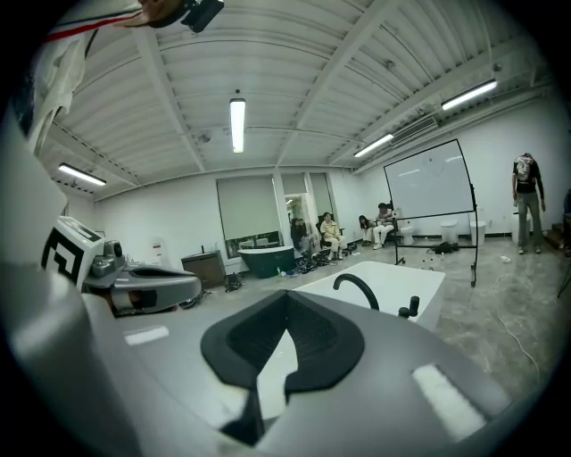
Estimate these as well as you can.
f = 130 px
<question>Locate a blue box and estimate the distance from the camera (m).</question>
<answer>No blue box visible.</answer>
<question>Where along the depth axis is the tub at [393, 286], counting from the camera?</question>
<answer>0.82 metres.</answer>
